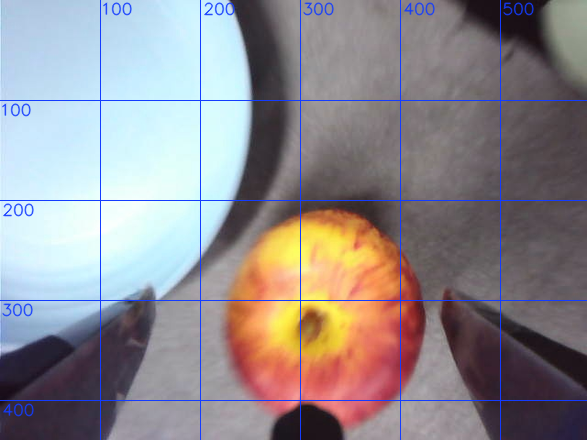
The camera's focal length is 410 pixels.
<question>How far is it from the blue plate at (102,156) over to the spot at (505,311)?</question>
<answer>Around 19.6 centimetres.</answer>
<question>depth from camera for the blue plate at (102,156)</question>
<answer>Around 19.0 centimetres.</answer>
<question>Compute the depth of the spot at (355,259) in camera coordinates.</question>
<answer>Around 12.6 centimetres.</answer>
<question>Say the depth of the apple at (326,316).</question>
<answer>Around 12.9 centimetres.</answer>
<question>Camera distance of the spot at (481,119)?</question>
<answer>Around 18.4 centimetres.</answer>
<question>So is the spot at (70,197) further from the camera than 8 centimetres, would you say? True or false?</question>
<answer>True.</answer>
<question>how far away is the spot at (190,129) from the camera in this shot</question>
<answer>Around 18.3 centimetres.</answer>
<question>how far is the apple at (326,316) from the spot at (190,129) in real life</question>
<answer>Around 10.5 centimetres.</answer>
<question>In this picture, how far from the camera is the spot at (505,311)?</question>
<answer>Around 18.6 centimetres.</answer>
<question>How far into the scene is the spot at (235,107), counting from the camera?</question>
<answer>Around 16.9 centimetres.</answer>
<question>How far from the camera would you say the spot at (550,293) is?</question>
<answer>Around 18.5 centimetres.</answer>
